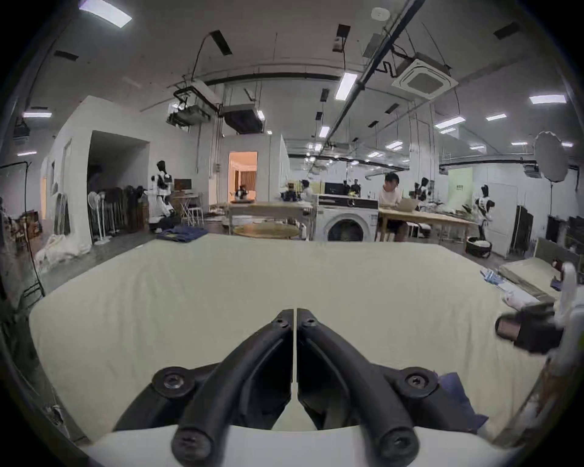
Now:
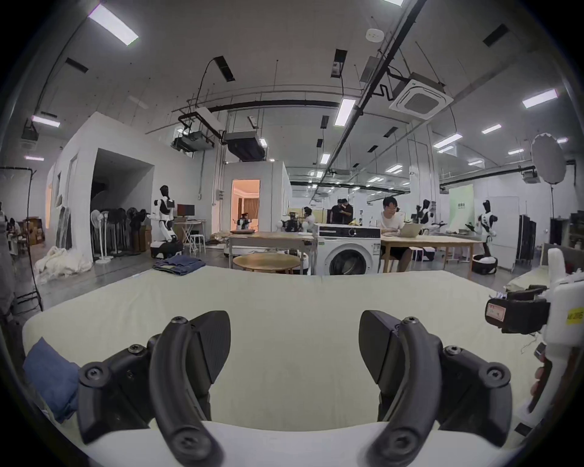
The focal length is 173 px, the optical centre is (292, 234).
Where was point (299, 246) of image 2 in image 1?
[298, 215]
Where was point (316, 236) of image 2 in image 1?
[315, 205]
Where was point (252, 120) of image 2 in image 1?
[250, 93]
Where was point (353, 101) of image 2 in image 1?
[355, 76]
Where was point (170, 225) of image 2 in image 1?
[167, 200]
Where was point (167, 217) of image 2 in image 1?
[165, 192]
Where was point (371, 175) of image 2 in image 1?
[370, 150]
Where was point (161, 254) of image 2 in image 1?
[159, 229]
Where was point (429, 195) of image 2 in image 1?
[429, 173]
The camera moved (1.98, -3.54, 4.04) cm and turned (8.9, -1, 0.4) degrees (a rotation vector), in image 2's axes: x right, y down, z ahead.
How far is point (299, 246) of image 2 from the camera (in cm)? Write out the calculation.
Match in image 1: (298, 215)
Lens distortion: small
Without the rotation = (298, 215) rotated by (-8.9, 1, -0.4) degrees = (301, 242)
Shift in y = 242 − 246 = -4 px, too small to triangulate
Depth ≈ 162.6 cm
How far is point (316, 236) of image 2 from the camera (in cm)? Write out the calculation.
Match in image 1: (315, 205)
Lens distortion: small
Without the rotation = (315, 205) rotated by (-8.9, 1, -0.4) degrees = (318, 232)
Shift in y = 232 − 236 = -4 px, too small to triangulate
Depth ≈ 151.6 cm
